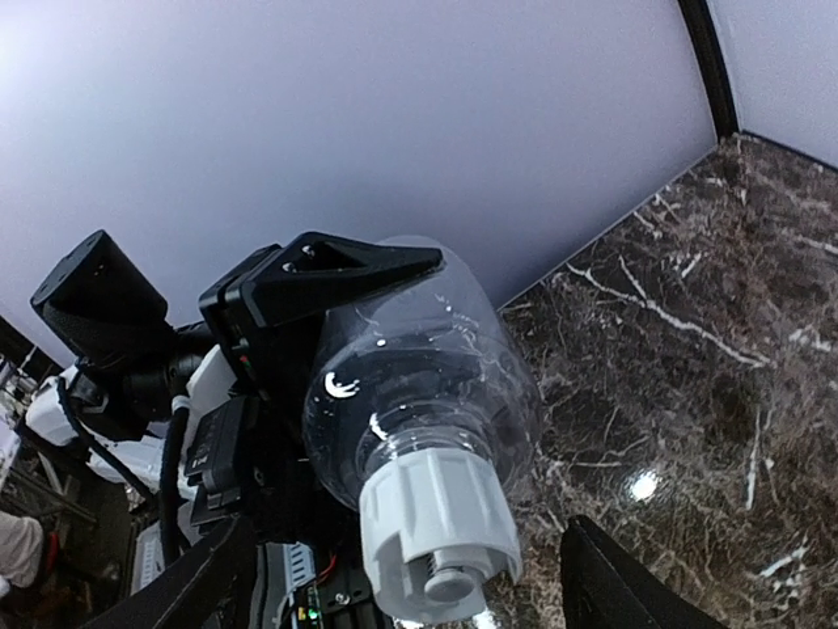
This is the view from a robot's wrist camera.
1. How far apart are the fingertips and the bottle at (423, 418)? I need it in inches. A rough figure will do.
1 in
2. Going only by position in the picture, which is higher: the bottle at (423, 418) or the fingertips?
the bottle at (423, 418)
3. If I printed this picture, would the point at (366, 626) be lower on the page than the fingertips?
yes
